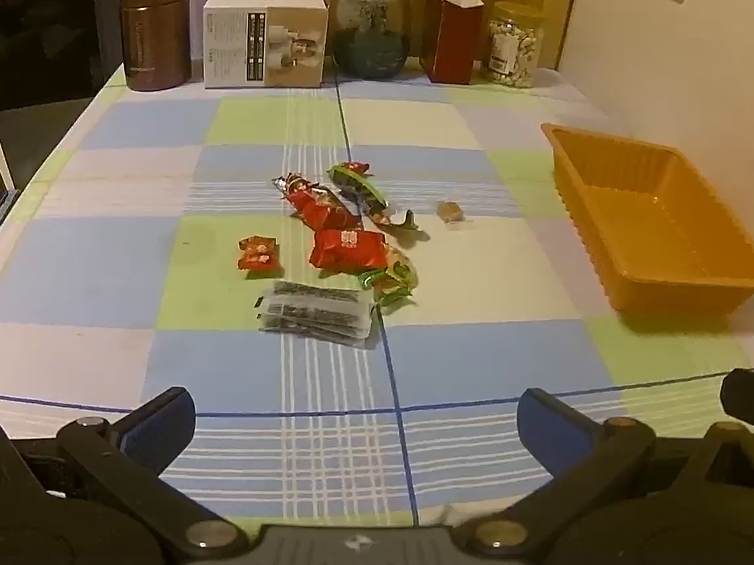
Operator: Measure the width of the small red packet @ column 353, row 251 from the image. Measure in centimetres. A rough figure will do.
Robot: approximately 4 cm
Operator: What is the direct line distance between the orange tray @ column 666, row 249 and the small red packet @ column 353, row 251 (centimetres)? A rough figure will do.
Robot: approximately 36 cm
Operator: How far away does the small red packet @ column 353, row 251 sit from the point where this was shot (centimetres)? A rough figure will do.
Robot: approximately 41 cm
Operator: Length of the small red packet @ column 353, row 251 (longest side) (centimetres)? A rough figure will do.
Robot: approximately 6 cm
